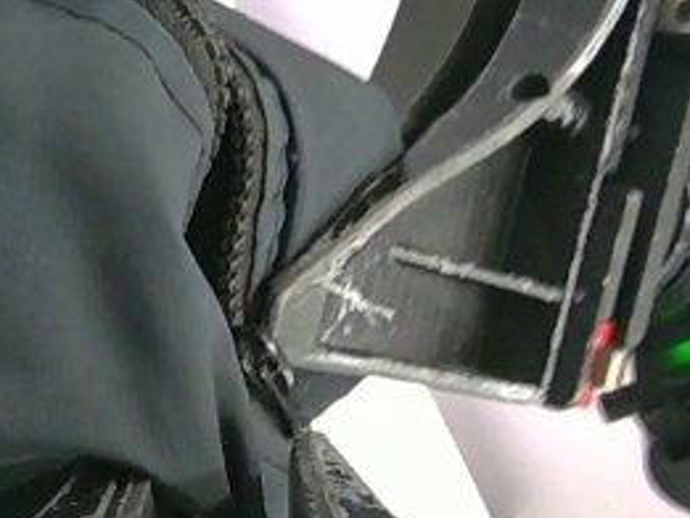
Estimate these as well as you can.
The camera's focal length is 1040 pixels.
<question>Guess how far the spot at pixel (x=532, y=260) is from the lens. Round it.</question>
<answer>roughly 23 cm</answer>
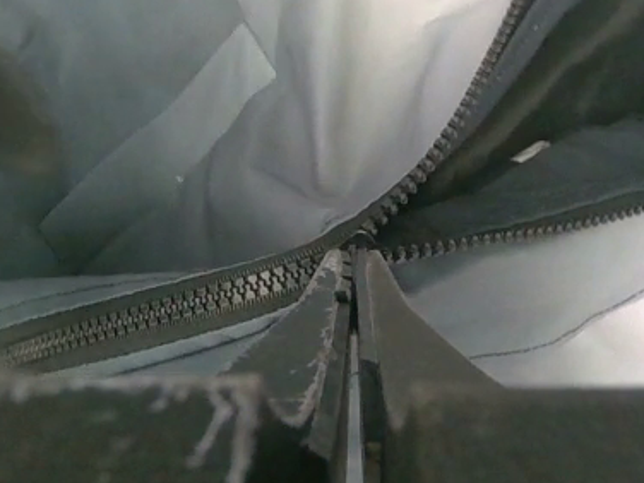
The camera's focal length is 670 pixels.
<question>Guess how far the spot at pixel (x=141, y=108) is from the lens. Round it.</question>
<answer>roughly 31 cm</answer>
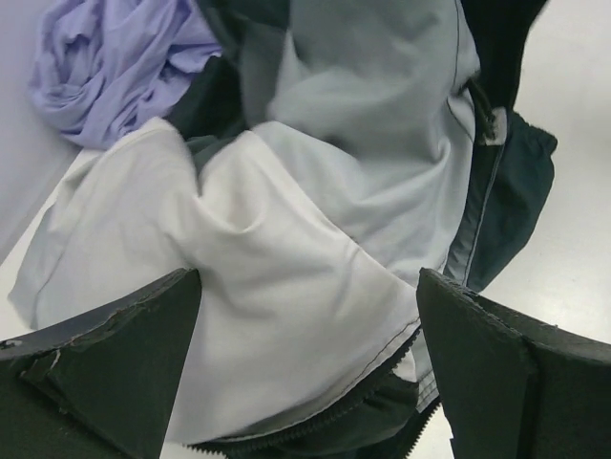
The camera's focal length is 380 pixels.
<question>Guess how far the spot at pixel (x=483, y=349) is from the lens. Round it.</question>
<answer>roughly 9 cm</answer>
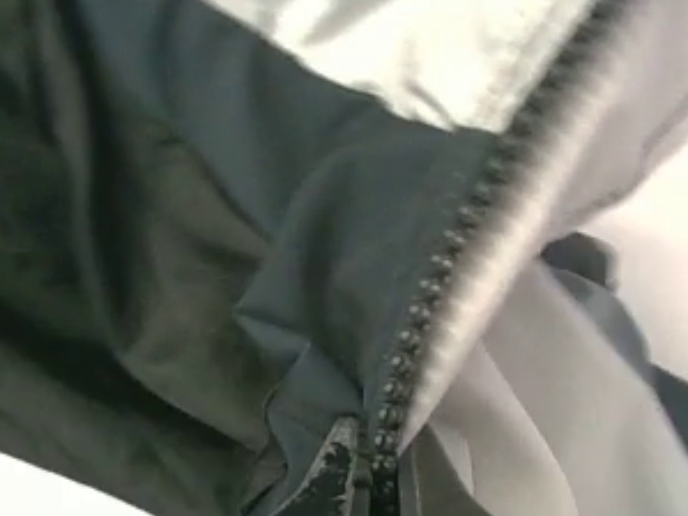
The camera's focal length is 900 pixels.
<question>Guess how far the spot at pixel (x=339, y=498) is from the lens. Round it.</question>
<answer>roughly 10 cm</answer>
